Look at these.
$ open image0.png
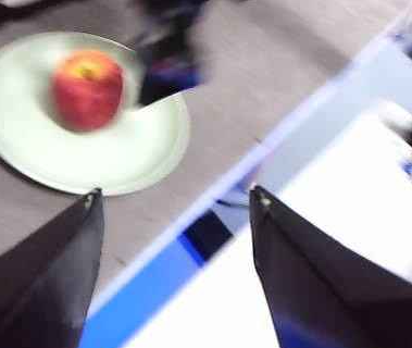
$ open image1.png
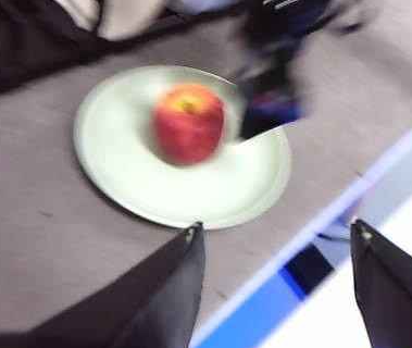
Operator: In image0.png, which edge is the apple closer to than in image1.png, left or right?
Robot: left
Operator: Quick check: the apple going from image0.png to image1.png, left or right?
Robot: right
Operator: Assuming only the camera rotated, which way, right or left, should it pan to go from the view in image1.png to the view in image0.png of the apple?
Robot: right
